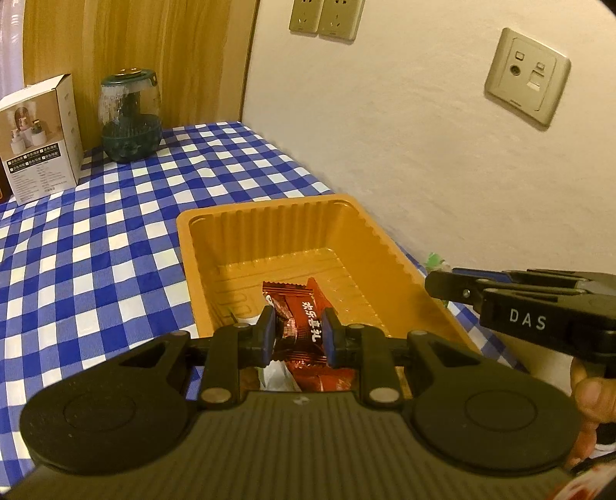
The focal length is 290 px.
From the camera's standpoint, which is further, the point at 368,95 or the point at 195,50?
the point at 195,50

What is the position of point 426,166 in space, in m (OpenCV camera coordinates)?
(0.164, -0.099, 0.337)

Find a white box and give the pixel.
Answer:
[39,139]

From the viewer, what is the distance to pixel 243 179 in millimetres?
467

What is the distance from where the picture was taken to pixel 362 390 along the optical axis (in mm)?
63

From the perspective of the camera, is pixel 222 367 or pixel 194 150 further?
pixel 194 150

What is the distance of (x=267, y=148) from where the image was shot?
0.568 meters

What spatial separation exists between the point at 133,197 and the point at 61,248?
139 mm

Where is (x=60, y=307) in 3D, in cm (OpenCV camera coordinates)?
(-26.4, 7.1, 23.1)

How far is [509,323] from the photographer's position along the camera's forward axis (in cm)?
10.3

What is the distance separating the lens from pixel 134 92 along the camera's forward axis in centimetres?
37.4

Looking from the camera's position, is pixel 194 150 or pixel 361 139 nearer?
pixel 361 139

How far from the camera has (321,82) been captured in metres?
0.433

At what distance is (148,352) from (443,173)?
35.4 centimetres

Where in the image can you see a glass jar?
(131,115)

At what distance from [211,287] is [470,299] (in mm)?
218

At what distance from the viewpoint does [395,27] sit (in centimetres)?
29.0

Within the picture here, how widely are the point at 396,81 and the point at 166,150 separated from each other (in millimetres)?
429

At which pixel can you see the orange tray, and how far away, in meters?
[277,227], 0.331 meters

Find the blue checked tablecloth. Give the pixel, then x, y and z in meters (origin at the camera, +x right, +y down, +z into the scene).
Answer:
(96, 239), at (-0.269, -0.006, 0.313)

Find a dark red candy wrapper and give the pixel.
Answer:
(304, 327)

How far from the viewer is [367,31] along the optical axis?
1.068 feet
